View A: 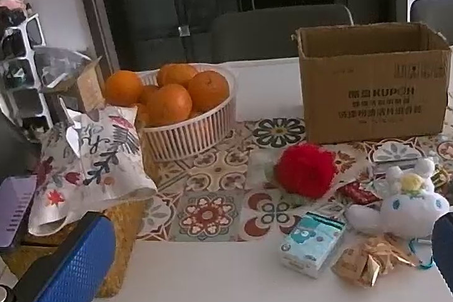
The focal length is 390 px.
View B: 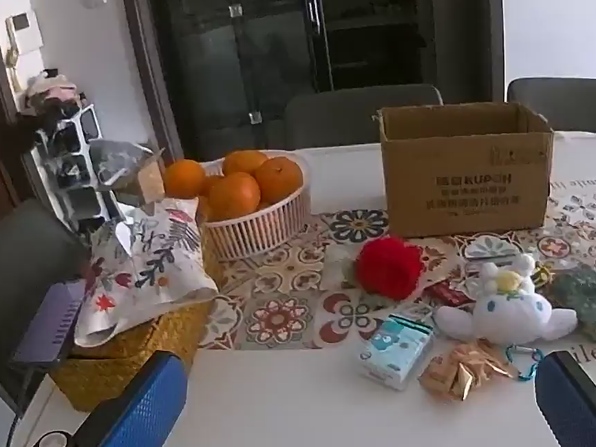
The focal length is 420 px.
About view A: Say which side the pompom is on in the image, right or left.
right
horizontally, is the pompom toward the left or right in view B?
right
